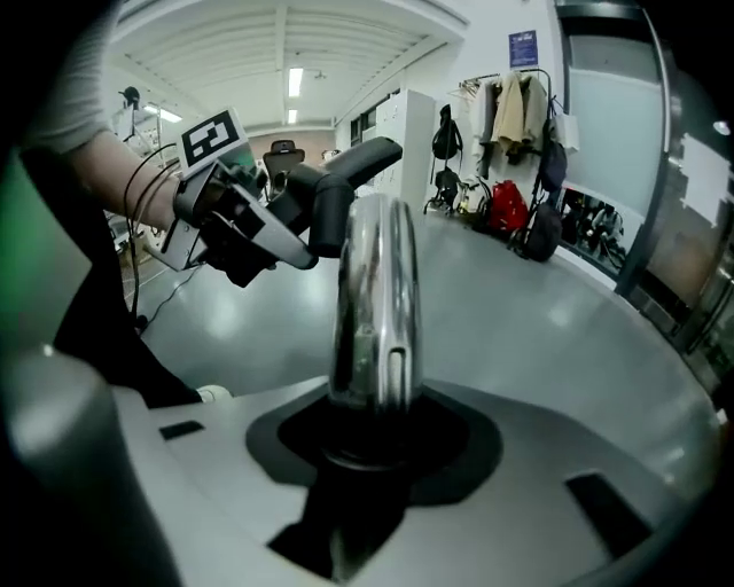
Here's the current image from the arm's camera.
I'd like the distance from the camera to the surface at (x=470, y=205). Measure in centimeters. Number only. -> 140.3
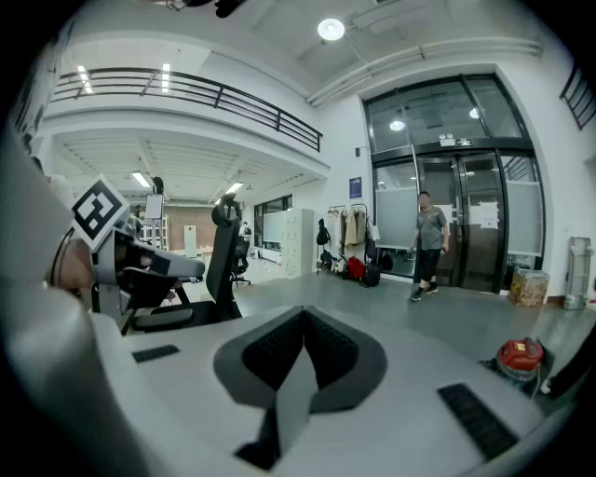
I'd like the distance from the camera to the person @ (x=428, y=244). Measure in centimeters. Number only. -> 174.9
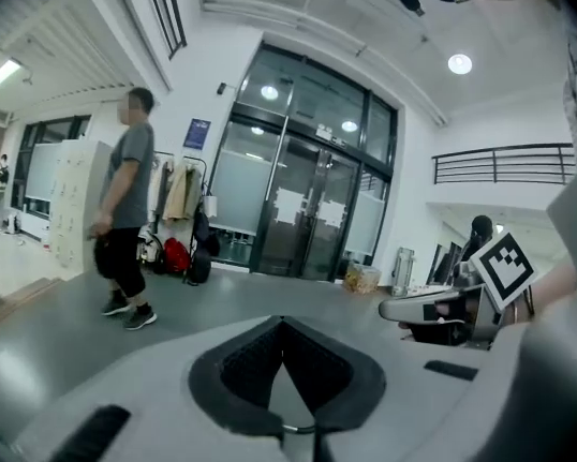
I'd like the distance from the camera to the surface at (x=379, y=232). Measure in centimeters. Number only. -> 353.3
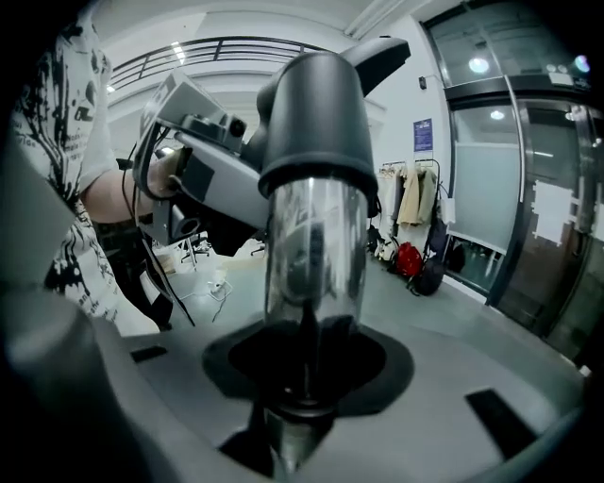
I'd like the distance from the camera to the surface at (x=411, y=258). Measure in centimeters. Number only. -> 152.6
